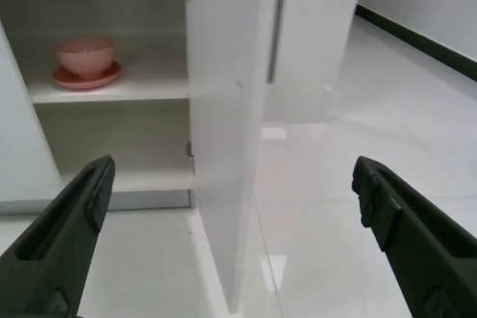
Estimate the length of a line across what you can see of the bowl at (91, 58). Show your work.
Actual size ≈ 12.4 cm
Edge pixels: (59, 58), (112, 58)
Apparent size = 112 - 59 = 53 px
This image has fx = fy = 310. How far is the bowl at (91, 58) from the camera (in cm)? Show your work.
Depth = focal length × actual size / apparent size = 310 × 12.4 / 53 = 72.5 cm
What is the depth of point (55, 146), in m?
1.037
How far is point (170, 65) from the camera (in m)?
0.869
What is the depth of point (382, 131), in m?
1.354
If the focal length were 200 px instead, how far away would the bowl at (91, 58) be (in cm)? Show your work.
Depth = focal length × actual size / apparent size = 200 × 12.4 / 53 = 46.8 cm
